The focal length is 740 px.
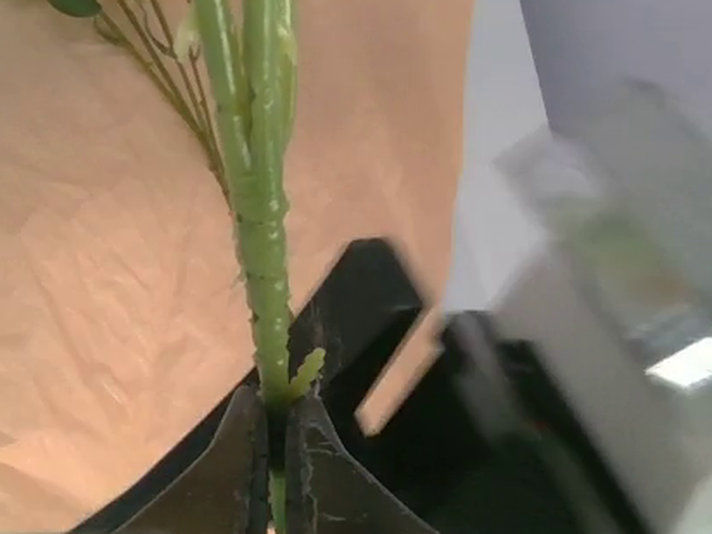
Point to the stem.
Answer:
(267,222)

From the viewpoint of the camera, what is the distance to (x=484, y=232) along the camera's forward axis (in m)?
0.706

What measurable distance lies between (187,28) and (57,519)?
0.305 meters

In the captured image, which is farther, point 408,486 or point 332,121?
point 332,121

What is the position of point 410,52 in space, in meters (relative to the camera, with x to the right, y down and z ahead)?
(0.044, -0.179, 0.643)

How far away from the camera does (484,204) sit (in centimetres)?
71.0

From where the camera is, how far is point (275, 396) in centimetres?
13.1

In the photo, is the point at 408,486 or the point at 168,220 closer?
the point at 408,486

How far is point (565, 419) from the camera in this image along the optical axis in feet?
0.518

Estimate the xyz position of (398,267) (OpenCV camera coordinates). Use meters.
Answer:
(0.008, 0.000, 0.153)

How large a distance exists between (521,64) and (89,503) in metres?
0.606

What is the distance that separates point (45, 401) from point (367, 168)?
316 mm

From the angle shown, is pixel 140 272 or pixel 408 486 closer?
pixel 408 486

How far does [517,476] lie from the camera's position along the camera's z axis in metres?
0.151

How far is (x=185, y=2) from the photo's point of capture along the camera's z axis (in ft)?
1.543

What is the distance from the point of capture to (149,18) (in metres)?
0.450

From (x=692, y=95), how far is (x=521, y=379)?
71.9 cm

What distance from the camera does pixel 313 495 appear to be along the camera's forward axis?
8.8cm
